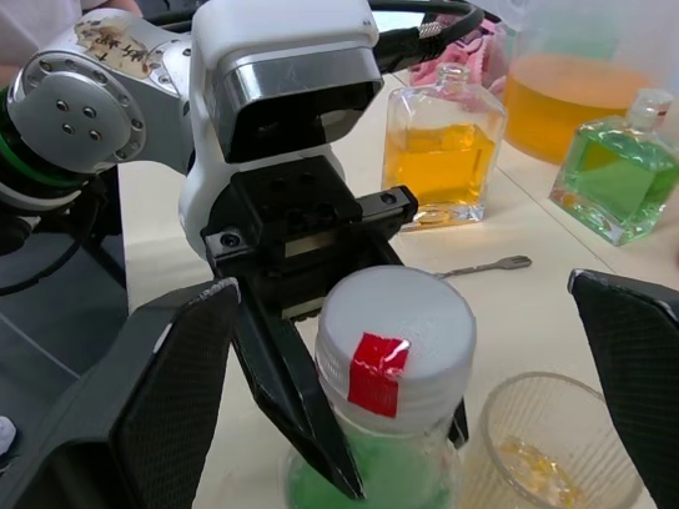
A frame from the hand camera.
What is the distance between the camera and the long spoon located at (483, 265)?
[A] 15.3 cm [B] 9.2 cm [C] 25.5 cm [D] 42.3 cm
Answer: D
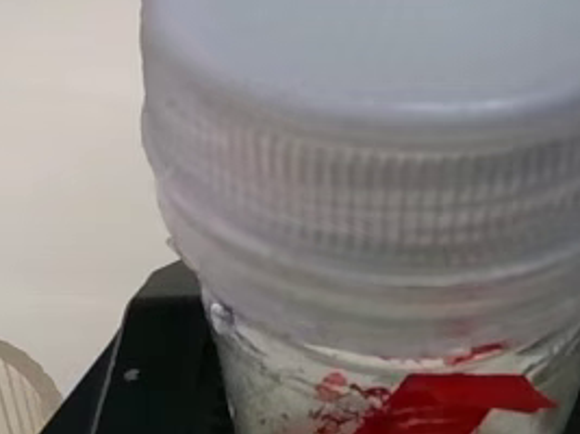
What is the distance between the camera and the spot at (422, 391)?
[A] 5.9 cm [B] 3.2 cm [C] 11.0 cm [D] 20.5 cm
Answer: A
